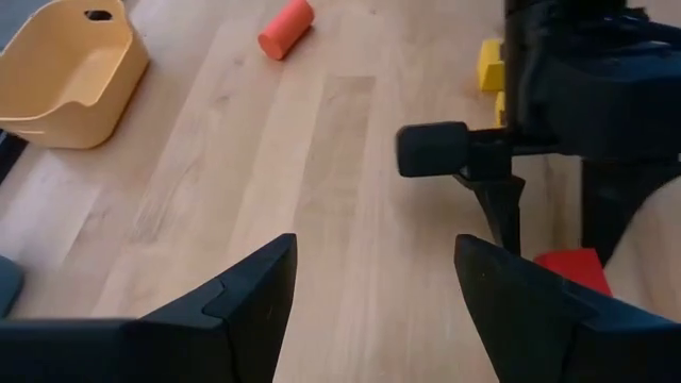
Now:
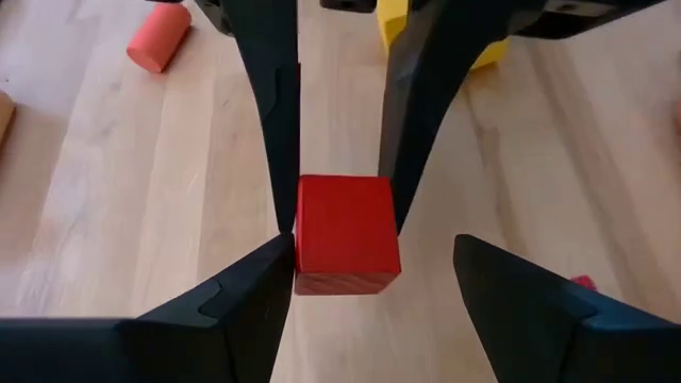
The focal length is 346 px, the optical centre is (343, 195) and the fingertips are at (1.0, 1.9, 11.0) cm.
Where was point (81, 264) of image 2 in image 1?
[191, 203]
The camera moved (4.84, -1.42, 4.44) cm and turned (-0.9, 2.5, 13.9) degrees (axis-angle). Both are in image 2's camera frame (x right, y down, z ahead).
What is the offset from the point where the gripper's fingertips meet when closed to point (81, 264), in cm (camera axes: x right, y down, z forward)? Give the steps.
In image 1: (191, 203)
Lens distortion: small
With the camera's turn undone = (191, 203) rotated by (0.9, -2.5, -13.9) degrees = (179, 237)
Shift in x = 179 - 81 = 98 px
Pixels from centre = 179 - 343 = -164 px
Depth = (focal length * move right - pixels from centre * move ahead) / shift = (346 * 4.84 - (-164) * 4.44) / 98 = (1674.64 - (-728.16)) / 98 = 2402.8 / 98 = 24.5 cm
Right of the camera ≈ -18.8 cm
Down from the camera ≈ 5.0 cm
From the fingertips = (right, down, depth) - fingertips = (-18.8, 5.0, 24.5) - (1.0, 1.9, 11.0) = (-19.8, 3.1, 13.5) cm
If I closed now, would that point be between the fingertips? no
